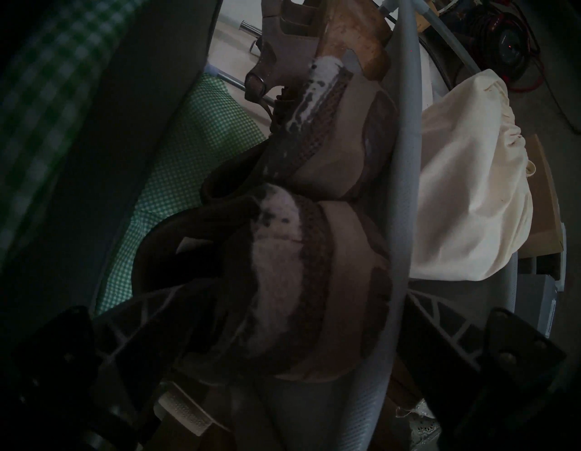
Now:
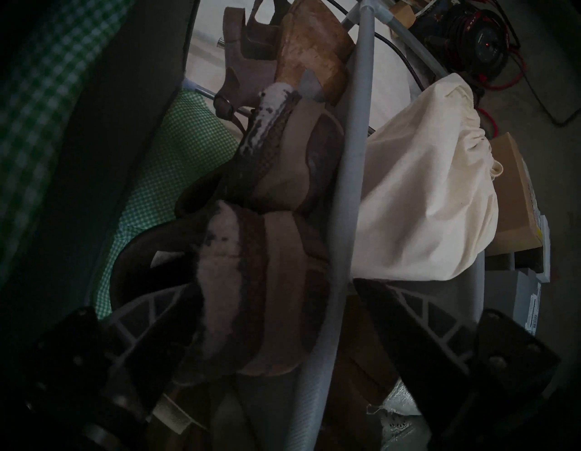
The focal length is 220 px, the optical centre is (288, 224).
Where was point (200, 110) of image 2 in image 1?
[222, 96]
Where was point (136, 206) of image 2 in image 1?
[154, 191]
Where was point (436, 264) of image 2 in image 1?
[472, 264]
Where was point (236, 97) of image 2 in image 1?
[270, 75]
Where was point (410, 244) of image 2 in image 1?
[449, 241]
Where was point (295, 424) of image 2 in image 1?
[344, 433]
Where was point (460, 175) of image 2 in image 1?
[501, 171]
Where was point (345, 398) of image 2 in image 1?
hidden
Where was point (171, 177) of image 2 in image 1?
[190, 163]
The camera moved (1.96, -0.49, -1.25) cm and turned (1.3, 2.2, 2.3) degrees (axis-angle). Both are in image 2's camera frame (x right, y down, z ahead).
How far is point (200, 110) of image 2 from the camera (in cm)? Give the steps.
In image 1: (222, 96)
Lens distortion: too large to triangulate
Estimated depth ≈ 36.4 cm
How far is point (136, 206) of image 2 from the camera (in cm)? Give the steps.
In image 1: (154, 191)
Lens distortion: too large to triangulate
Estimated depth ≈ 28.1 cm
